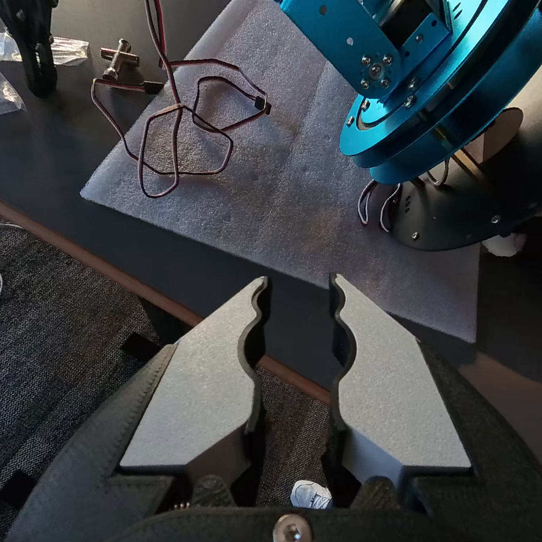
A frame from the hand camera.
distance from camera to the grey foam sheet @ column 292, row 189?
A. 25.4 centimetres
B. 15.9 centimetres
A
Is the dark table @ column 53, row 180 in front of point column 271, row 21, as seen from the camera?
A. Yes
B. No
A
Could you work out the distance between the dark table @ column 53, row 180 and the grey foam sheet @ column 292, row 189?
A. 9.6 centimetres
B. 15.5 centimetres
B
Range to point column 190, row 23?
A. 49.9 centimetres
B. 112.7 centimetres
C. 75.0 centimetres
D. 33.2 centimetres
D
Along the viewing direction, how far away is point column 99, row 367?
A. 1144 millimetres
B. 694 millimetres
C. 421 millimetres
A
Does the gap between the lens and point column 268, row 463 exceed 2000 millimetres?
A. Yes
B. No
B
